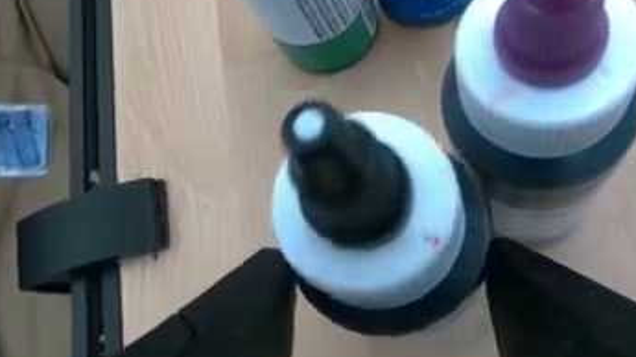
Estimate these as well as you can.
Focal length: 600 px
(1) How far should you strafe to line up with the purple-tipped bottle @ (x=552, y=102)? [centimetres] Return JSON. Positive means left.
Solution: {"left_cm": -2.1}
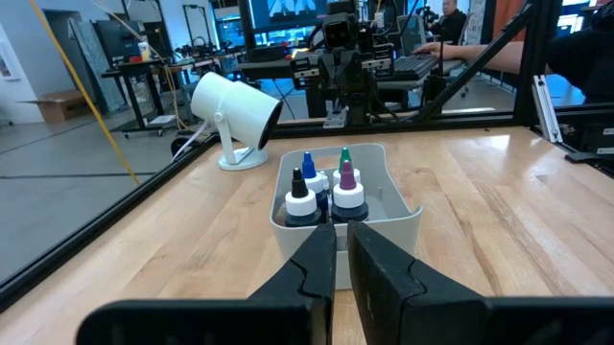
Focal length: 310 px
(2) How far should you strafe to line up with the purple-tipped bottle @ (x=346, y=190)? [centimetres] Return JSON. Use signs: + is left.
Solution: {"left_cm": -2.4}
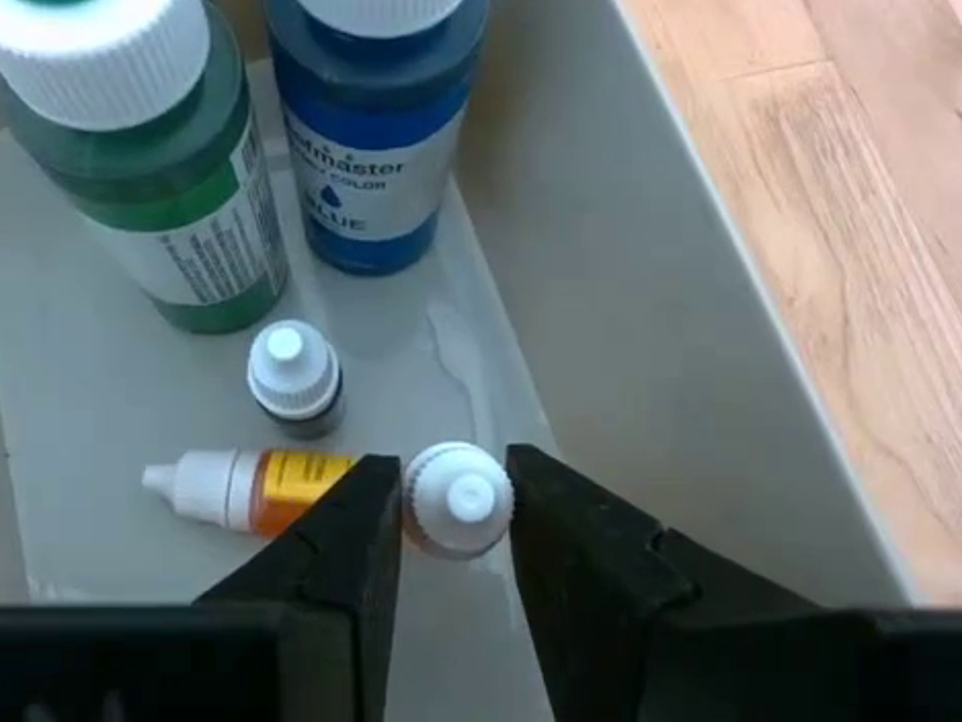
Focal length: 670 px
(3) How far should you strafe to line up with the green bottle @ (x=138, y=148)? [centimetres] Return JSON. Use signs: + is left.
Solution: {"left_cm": 4.5}
